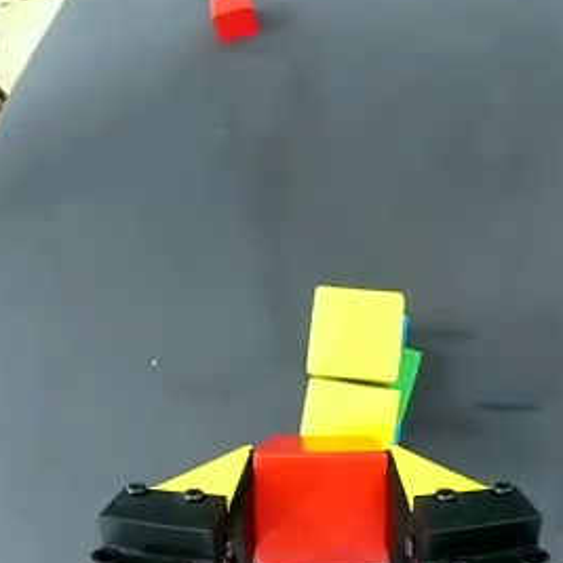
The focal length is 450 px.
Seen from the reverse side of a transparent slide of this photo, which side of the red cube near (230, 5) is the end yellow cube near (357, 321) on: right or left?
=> left
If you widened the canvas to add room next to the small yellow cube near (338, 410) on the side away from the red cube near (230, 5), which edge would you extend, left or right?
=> right
